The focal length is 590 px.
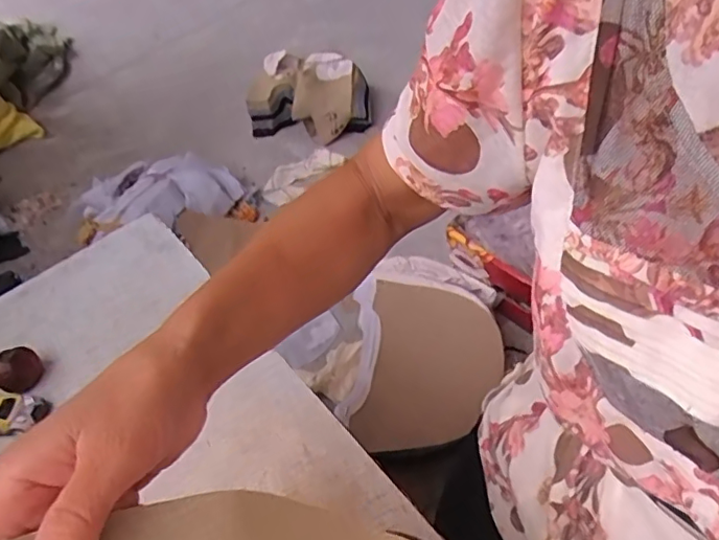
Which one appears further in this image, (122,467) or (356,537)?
(356,537)

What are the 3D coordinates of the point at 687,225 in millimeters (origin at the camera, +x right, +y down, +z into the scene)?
(125, -17, 222)

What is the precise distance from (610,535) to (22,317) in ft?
1.672

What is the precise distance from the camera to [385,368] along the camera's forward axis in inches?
32.66

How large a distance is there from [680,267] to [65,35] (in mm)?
2172

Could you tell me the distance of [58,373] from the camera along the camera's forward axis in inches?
19.35

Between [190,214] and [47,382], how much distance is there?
695 millimetres

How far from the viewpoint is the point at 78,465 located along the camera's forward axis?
0.220 metres

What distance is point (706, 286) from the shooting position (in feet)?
0.728

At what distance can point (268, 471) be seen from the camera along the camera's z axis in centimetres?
40.2

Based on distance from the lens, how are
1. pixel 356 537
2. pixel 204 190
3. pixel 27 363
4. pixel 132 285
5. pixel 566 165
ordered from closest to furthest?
pixel 566 165 → pixel 356 537 → pixel 27 363 → pixel 132 285 → pixel 204 190

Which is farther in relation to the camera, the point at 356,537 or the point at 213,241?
the point at 213,241

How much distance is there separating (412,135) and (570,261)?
11.5 centimetres

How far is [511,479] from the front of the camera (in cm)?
44.0

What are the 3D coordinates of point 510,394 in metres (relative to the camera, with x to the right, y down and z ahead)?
(0.124, 0.101, 0.481)

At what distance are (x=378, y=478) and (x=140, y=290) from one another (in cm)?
27.4

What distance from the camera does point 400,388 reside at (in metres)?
0.821

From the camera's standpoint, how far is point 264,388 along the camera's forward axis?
0.444 meters

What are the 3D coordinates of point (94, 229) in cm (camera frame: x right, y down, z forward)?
(-51.3, -7.8, 115.3)

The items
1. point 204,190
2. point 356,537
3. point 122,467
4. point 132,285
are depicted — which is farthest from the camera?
point 204,190

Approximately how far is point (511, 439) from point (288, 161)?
39.53 inches

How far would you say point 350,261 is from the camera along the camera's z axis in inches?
14.74

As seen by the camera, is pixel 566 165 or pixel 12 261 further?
pixel 12 261
